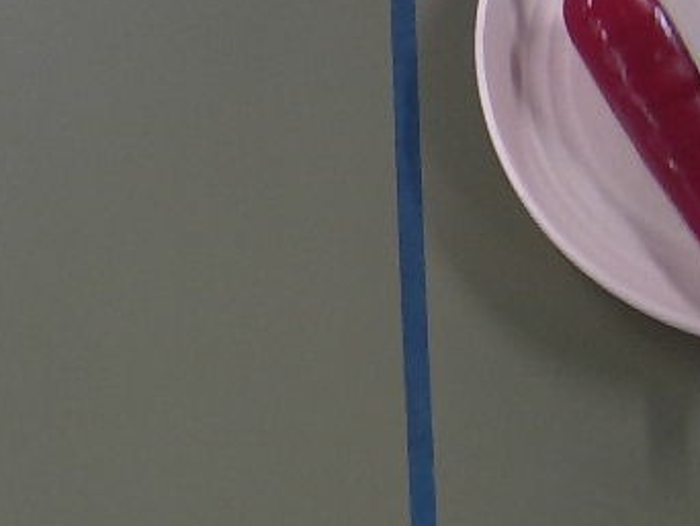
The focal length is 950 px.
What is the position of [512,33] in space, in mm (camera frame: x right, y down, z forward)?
(62, -88, 381)

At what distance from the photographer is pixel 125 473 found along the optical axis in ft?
1.22

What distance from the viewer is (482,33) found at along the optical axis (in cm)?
36.6

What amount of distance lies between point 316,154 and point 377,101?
3.3cm

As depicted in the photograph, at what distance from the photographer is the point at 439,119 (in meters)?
0.39

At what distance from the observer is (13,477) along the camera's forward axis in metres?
0.37

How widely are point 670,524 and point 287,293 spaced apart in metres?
0.17

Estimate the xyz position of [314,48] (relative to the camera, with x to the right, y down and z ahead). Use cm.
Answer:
(-1.5, -8.8, 39.8)

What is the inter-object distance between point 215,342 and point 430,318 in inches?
3.39

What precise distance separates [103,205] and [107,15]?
0.265 ft

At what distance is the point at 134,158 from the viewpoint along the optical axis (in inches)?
15.42

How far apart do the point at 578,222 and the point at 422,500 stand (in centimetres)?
12.2

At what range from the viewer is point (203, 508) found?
0.37m

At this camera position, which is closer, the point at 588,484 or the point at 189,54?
the point at 588,484

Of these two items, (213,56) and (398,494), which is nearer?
(398,494)

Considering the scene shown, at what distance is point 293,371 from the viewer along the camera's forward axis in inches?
14.81

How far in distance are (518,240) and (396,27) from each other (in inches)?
3.95

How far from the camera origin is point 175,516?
367mm

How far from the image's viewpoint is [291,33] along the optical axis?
1.309ft

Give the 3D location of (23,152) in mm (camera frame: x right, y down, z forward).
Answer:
(-136, -46, 393)

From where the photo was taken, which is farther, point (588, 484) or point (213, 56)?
point (213, 56)
